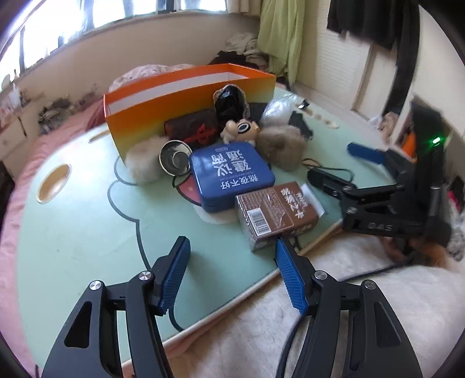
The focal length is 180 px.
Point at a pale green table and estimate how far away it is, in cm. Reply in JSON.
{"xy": [87, 220], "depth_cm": 13.1}
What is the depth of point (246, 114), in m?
0.195
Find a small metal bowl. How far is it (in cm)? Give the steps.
Pixel: (174, 157)
Opposite edges: (173, 176), (177, 139)
Apparent size = √((177 − 173)² + (176 − 139)²) = 37 px
Real size ≈ 3.7 cm
Distance = focal length × real size / apparent size = 180 × 3.7 / 37 = 18.0 cm
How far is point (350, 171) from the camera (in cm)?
19.4
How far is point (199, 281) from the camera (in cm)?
10.9
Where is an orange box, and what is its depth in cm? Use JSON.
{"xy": [186, 96], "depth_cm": 17.2}
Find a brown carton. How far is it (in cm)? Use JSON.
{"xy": [276, 212], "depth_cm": 12.7}
